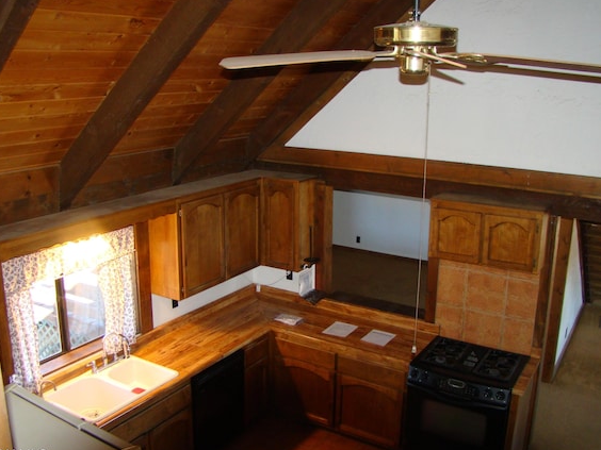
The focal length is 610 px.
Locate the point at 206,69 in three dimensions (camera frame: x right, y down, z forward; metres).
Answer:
(-0.58, -0.95, 3.70)

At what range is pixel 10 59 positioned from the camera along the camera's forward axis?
261 cm

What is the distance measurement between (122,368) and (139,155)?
147 centimetres

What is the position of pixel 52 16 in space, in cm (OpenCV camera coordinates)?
(-104, -88, 255)

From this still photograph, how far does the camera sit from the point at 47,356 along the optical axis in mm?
3987

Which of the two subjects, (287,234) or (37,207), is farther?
(287,234)

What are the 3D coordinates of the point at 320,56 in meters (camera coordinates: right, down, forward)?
(0.06, -0.55, 2.00)

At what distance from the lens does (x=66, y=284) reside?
4.00 m

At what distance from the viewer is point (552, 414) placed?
511 cm

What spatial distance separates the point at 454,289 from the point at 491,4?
201cm

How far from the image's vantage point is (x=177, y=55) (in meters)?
3.05

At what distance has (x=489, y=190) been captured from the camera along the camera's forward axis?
4.35m

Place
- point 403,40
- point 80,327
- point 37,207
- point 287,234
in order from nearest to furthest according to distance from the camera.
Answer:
point 403,40, point 37,207, point 80,327, point 287,234

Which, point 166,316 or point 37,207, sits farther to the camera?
point 166,316

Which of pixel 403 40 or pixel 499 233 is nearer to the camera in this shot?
pixel 403 40

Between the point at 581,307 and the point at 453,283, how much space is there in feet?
11.1

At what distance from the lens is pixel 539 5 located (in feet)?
12.7

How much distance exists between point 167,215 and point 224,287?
1281mm

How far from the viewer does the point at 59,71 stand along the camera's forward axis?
114 inches

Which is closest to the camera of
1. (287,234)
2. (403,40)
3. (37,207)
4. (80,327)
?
(403,40)

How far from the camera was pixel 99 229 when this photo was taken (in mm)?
3644

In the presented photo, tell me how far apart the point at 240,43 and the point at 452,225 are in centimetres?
193

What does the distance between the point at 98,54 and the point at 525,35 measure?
2.67m
